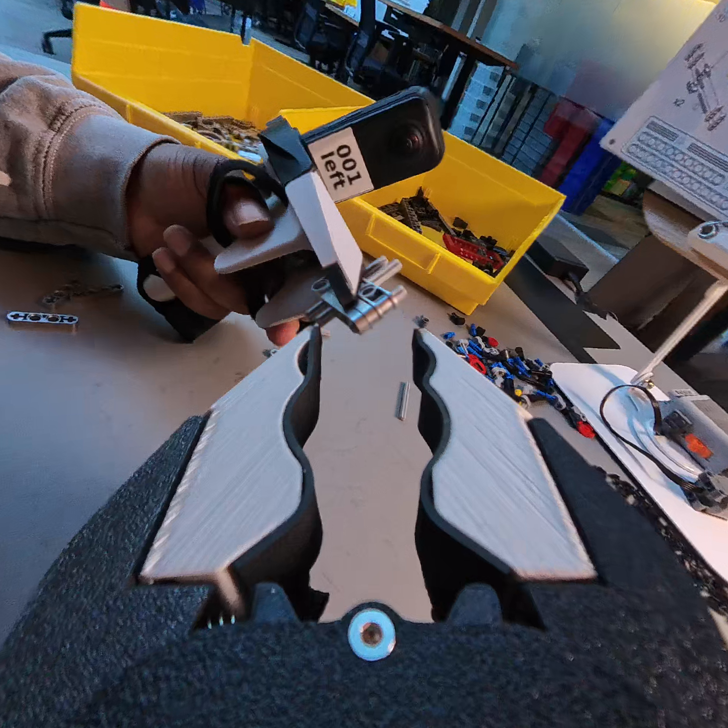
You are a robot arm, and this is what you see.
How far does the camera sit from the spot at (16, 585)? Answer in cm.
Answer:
14.5 cm.
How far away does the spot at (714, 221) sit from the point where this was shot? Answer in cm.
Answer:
28.6 cm.
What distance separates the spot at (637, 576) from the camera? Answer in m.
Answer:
0.061 m.
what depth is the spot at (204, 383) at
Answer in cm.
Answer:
24.2 cm.
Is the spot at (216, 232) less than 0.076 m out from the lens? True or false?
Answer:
False.
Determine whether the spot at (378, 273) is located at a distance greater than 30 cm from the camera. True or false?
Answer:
False.
